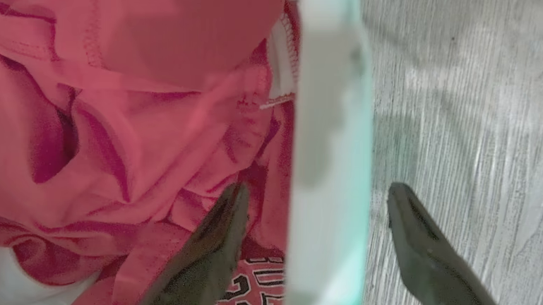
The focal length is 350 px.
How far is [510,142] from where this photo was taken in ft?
0.61

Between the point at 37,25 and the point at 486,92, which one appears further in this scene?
the point at 486,92

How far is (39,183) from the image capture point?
0.17 m

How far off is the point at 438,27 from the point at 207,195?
0.517 ft

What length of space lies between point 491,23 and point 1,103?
0.25 meters

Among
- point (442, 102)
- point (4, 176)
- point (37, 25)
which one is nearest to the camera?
point (37, 25)

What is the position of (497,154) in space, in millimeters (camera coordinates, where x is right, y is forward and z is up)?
(133, 191, -1)

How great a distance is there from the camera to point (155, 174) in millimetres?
165

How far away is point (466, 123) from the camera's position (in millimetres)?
193

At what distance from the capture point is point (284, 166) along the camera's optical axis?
176 millimetres

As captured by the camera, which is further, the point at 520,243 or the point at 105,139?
the point at 520,243

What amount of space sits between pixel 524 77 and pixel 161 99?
0.629 ft

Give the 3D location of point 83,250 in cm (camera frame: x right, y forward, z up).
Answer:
(-9.8, 19.6, -5.2)

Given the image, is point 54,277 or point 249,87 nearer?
point 249,87

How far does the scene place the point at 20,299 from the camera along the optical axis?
0.21 metres

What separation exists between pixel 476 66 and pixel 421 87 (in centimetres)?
3.3

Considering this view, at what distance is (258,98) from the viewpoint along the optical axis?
15.4cm

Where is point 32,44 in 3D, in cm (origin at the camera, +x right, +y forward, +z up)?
(-9.9, 15.1, 4.5)

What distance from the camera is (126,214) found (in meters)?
0.18

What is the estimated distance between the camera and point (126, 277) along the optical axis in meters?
0.18

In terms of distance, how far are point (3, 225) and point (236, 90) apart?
0.488ft

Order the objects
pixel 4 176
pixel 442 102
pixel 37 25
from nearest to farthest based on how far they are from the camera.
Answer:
1. pixel 37 25
2. pixel 4 176
3. pixel 442 102

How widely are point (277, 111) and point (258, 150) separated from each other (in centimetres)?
2.3
